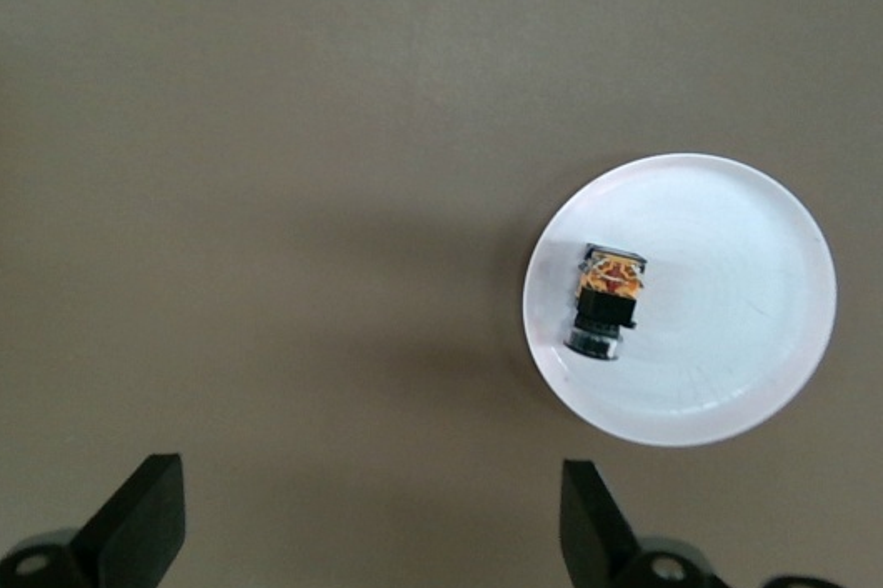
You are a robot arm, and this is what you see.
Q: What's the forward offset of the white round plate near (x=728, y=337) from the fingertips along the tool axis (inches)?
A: 9.4
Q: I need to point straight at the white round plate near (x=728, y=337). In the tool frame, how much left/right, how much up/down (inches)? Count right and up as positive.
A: [+8.2, -1.2]
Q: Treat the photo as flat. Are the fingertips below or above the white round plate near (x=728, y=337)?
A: below
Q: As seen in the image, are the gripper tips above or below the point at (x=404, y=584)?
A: above
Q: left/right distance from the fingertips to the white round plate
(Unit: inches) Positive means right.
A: +8.2
